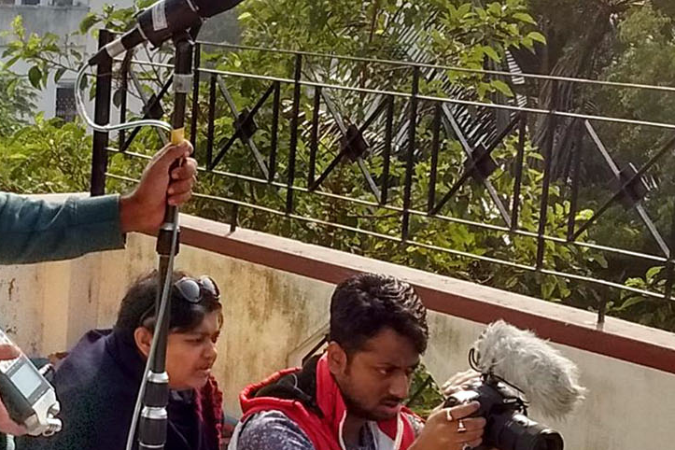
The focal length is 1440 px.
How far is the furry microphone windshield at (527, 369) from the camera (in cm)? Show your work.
Opposite edges: (480, 334), (578, 404)
Real size ≈ 26.0 cm
Size in the image = √((578 - 480)² + (404 - 334)²) = 120 px
Distance = focal length × real size / size in the image = 1440 × 26.0 / 120 = 312.0 cm
